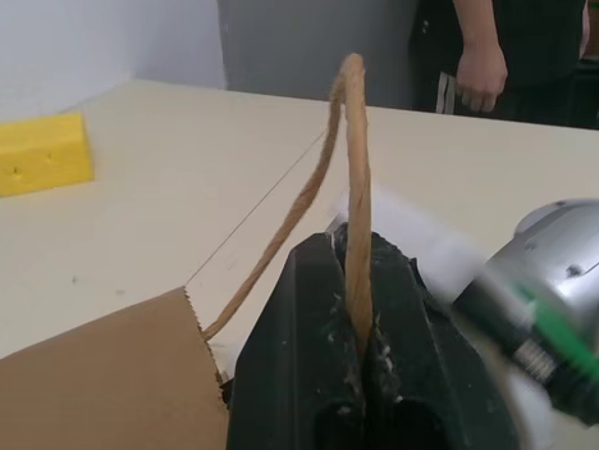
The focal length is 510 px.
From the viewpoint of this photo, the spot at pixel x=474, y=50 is 34 inches away.
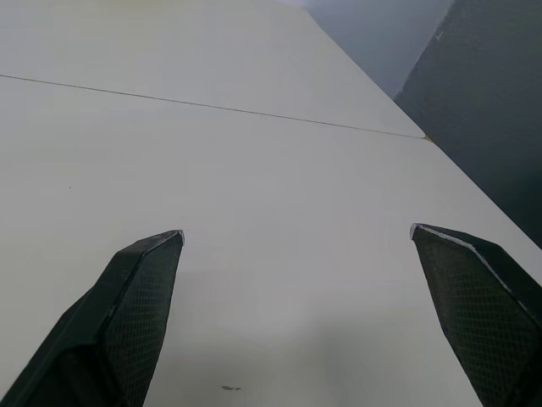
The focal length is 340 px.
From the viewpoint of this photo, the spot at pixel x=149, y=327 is 3 inches away.
